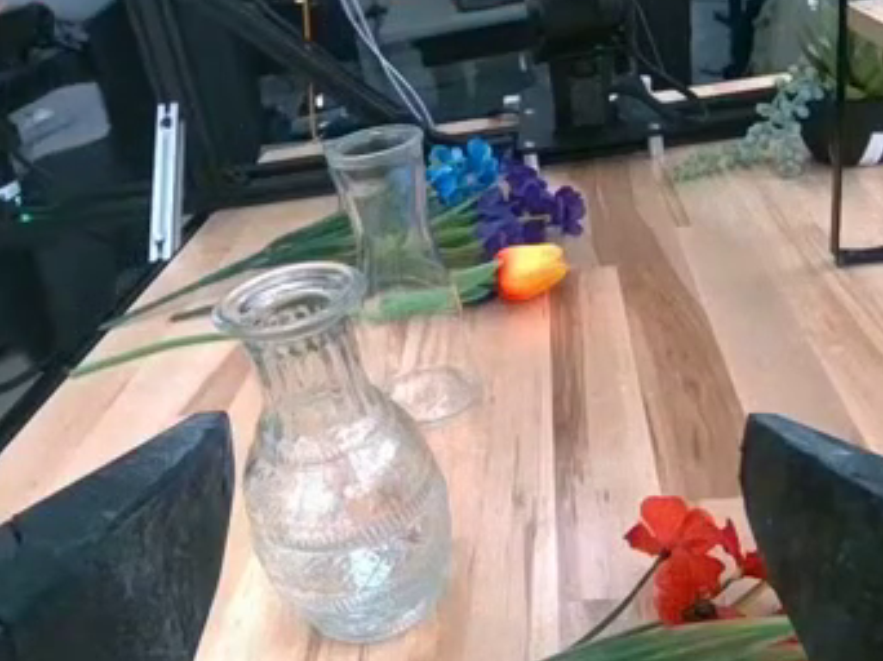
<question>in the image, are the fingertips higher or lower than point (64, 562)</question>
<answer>Higher</answer>
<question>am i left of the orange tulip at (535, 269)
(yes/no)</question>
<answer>Yes</answer>
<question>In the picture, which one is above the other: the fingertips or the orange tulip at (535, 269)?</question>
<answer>The orange tulip at (535, 269)</answer>
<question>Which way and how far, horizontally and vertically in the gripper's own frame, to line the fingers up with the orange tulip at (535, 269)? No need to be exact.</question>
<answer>Right: 2 inches, down: 4 inches</answer>
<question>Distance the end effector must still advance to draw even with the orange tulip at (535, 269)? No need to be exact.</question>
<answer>About 16 inches</answer>
